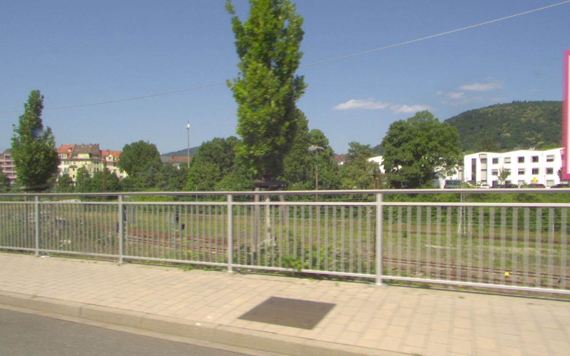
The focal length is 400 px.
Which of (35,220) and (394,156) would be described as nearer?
(35,220)

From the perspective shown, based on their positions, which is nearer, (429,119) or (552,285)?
(552,285)

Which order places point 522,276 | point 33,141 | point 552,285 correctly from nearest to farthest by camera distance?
point 33,141
point 552,285
point 522,276

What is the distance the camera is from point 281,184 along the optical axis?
25.6 feet

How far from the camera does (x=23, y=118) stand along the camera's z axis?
34.9ft

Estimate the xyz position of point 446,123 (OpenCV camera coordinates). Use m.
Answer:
(31.73, -10.20, 78.41)

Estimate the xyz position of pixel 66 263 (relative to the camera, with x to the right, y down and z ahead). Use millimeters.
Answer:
(-4169, 1568, 7544)

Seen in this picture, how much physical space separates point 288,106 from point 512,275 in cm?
3776

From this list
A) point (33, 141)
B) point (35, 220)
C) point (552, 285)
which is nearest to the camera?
point (35, 220)

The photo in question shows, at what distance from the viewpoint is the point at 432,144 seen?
248 ft

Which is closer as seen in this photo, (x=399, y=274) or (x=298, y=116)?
(x=298, y=116)

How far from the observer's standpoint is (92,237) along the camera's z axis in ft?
30.7

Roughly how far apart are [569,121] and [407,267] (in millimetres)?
37996

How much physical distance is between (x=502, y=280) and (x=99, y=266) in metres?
36.9

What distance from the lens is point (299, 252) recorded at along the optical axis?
6.91 meters

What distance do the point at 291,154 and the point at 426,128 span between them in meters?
76.7

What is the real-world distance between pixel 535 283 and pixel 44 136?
37.7 meters

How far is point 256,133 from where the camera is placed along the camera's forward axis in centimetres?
726

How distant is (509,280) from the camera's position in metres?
35.0

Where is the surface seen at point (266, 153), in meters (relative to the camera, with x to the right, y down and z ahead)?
(-0.34, -0.43, 7.37)

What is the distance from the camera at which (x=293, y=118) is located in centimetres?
779

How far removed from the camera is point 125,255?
25.4 ft

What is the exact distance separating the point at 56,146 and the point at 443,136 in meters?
75.0
